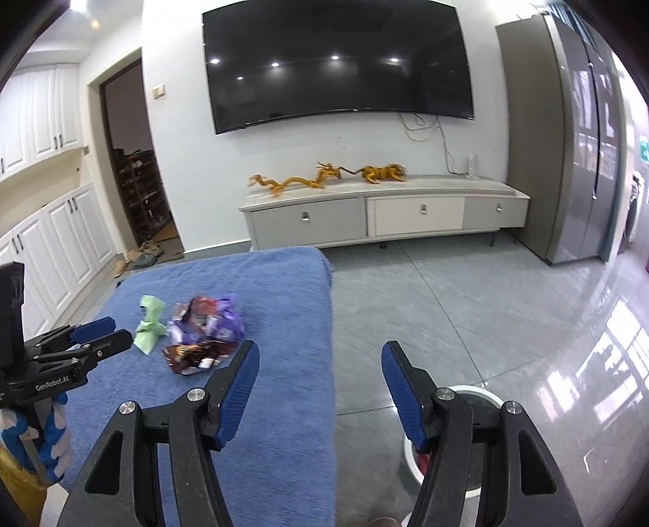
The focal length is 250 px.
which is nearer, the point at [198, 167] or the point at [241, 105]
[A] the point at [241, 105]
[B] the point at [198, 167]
A
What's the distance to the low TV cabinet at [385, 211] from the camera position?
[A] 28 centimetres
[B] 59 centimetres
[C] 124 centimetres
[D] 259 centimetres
C
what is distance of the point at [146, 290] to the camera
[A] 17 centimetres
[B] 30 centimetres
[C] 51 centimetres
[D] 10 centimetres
C
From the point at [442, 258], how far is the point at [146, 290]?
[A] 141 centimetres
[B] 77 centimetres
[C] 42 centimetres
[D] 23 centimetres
A
